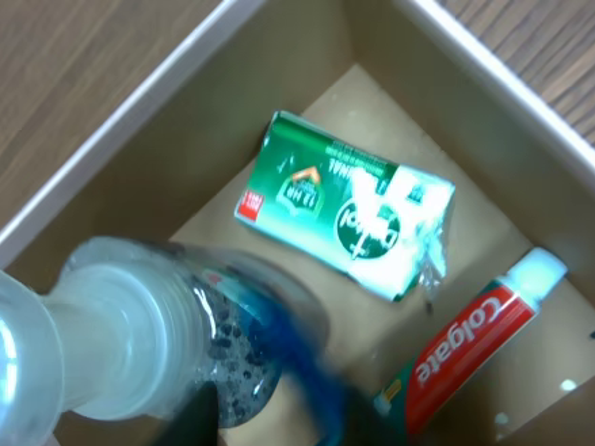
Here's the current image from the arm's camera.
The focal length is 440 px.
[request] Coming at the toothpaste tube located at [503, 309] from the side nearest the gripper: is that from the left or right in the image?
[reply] Left
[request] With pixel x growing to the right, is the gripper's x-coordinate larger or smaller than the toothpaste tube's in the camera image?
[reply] Smaller
